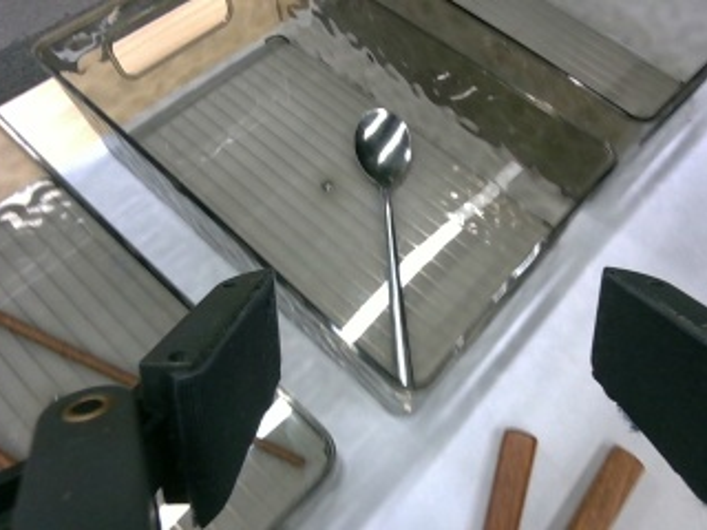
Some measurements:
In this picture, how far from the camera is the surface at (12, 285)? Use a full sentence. From the viewpoint of this photo, the surface at (12, 285) is 28.5 cm away.
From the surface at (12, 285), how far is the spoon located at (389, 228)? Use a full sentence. Measured point to point, the surface at (12, 285) and the spoon located at (389, 228) are 21.4 cm apart.
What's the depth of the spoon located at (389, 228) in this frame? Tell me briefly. The depth of the spoon located at (389, 228) is 28.9 cm.
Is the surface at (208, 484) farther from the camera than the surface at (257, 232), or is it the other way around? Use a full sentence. Of the surface at (208, 484) and the surface at (257, 232), the one farther from the camera is the surface at (257, 232).
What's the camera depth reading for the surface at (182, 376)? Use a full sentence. The camera is separated from the surface at (182, 376) by 6.7 cm.
